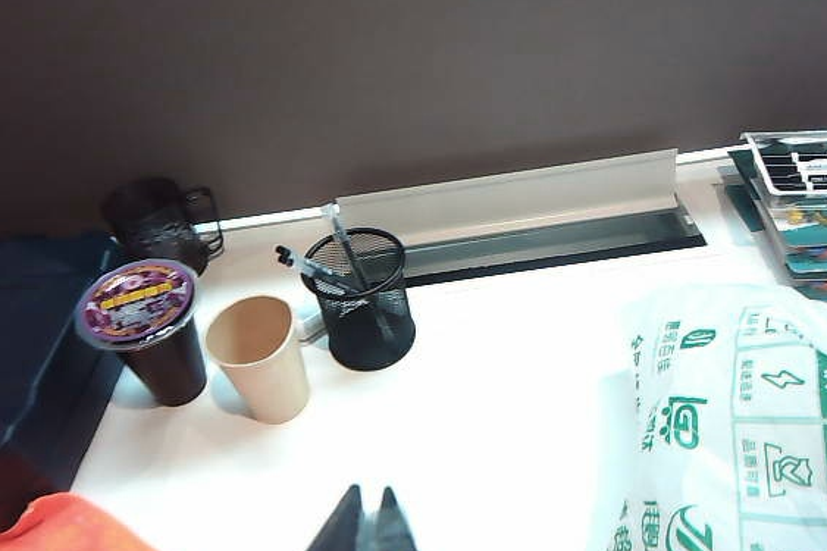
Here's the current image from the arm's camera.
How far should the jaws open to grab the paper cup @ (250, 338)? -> About 6.2 centimeters
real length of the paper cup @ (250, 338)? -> About 10.6 centimeters
